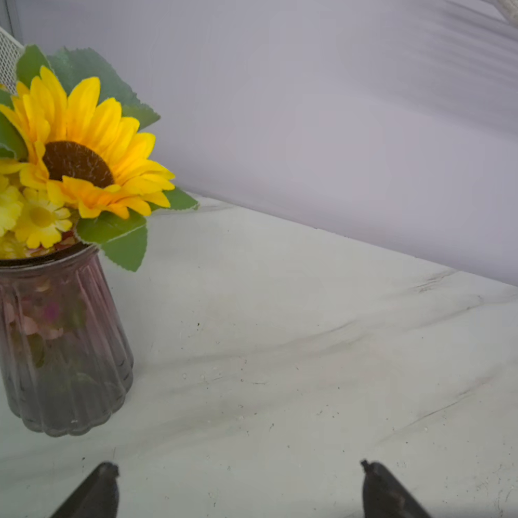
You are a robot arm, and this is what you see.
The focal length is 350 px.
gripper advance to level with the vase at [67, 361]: 12.7 cm
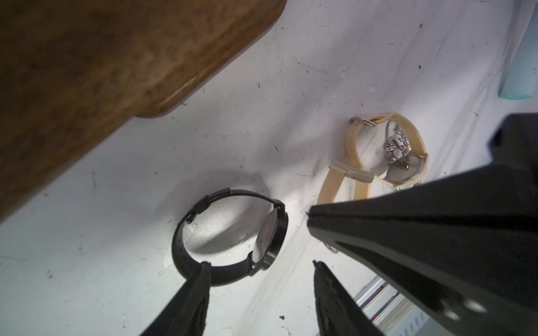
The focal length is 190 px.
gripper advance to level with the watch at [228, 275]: 2.5 cm
